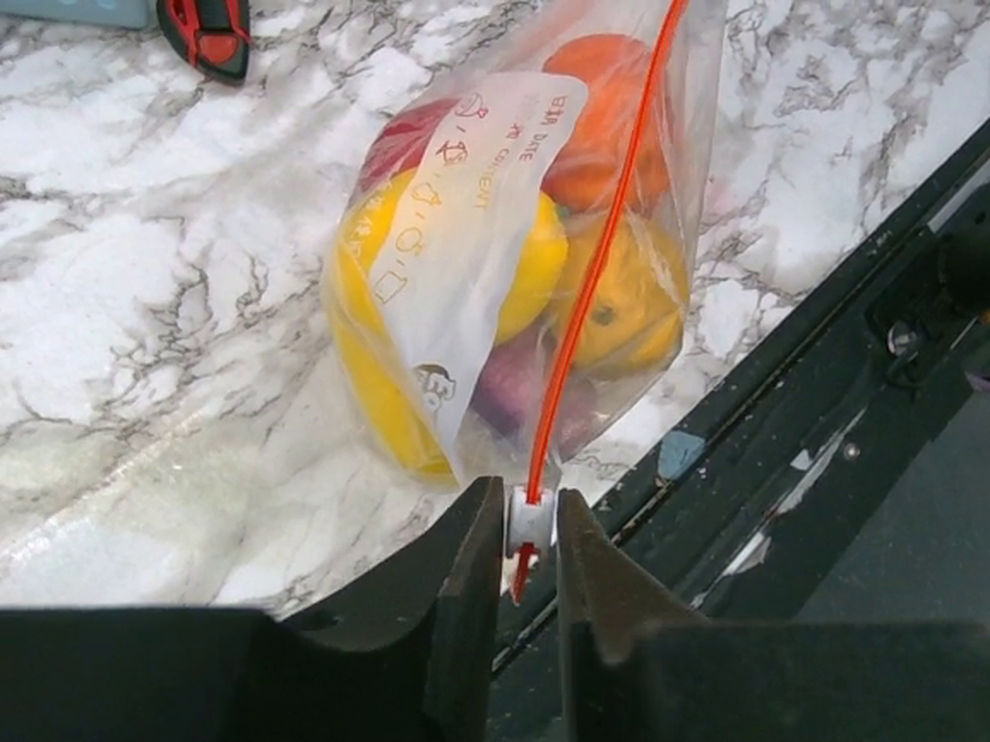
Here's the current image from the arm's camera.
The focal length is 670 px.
### distance from fingertips to the red-handled knife near (208, 33) (m)? Number only.
0.305

### What is the remaining forward travel for the fingers to reach the bag near (507, 275) (m)? Number only.
0.064

